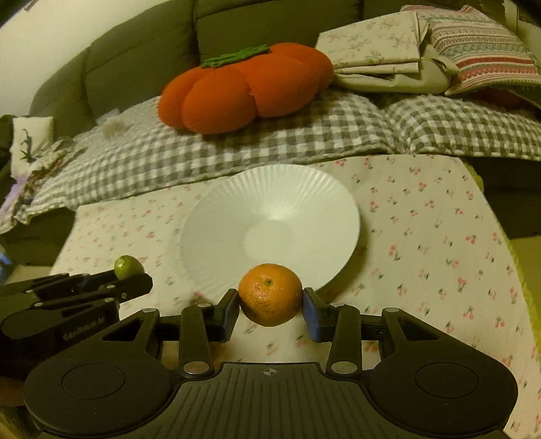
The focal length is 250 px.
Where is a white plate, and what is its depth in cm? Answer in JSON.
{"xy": [293, 217], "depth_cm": 32.4}
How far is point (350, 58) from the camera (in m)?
0.45
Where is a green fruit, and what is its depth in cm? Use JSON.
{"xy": [126, 265], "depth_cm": 18.1}
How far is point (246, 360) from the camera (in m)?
0.23
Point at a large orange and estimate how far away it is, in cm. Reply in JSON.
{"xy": [269, 290], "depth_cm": 13.0}
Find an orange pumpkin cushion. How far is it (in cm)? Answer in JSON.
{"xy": [275, 83], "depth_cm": 34.7}
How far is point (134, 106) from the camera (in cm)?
76.2
